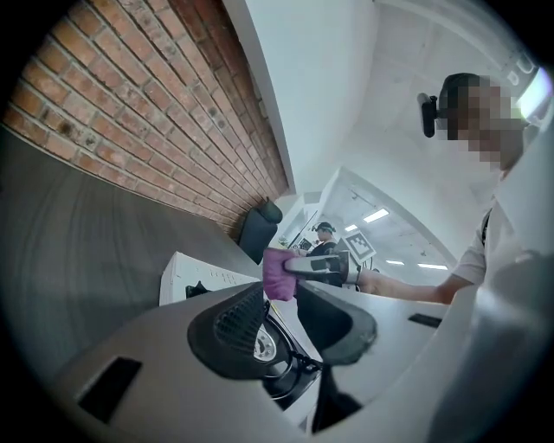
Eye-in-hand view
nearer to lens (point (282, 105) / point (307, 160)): Point (282, 105)
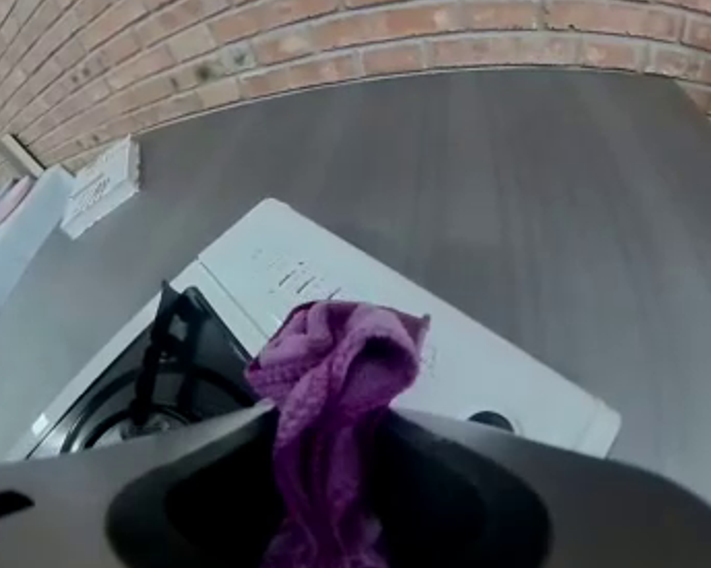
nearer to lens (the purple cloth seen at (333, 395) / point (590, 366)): The purple cloth seen at (333, 395)
